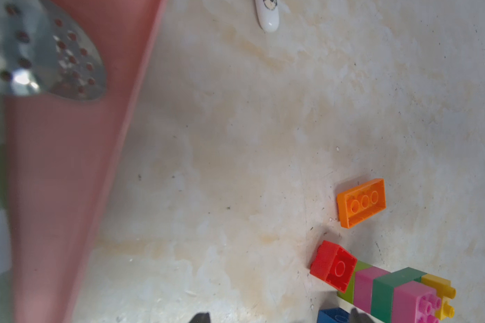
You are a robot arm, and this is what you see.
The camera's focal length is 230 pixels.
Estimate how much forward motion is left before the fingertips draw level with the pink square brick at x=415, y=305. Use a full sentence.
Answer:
Only counting the approach direction, the pink square brick at x=415, y=305 is forward of the fingertip plane by 58 mm.
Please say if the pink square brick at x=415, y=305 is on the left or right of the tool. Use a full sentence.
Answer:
The side of the gripper that the pink square brick at x=415, y=305 is on is the right.
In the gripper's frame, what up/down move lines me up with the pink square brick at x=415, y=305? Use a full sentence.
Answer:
The up/down offset of the pink square brick at x=415, y=305 from the tool axis, in gripper coordinates, is 65 mm down.
